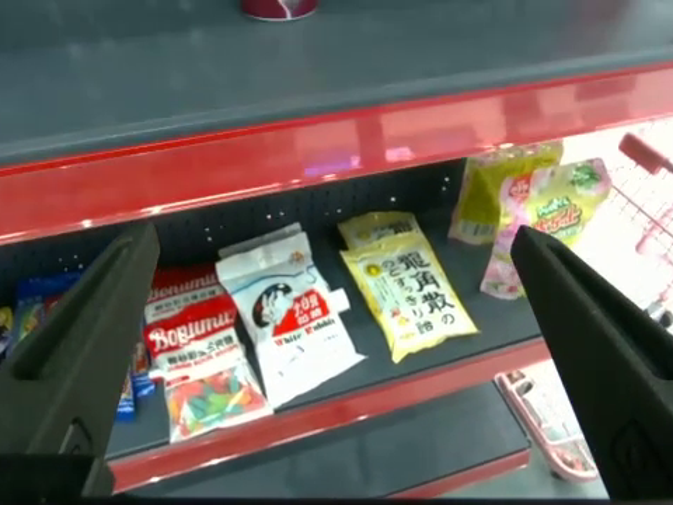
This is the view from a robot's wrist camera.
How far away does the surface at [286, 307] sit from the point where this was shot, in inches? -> Close to 24.5 in.
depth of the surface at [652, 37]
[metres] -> Roughly 0.352 m.
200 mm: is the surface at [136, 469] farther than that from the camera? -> yes
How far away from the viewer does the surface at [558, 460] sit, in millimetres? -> Approximately 950 mm.
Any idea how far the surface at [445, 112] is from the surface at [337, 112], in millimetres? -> Estimated: 71 mm.
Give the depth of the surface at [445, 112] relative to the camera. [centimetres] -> Roughly 29.5 cm.
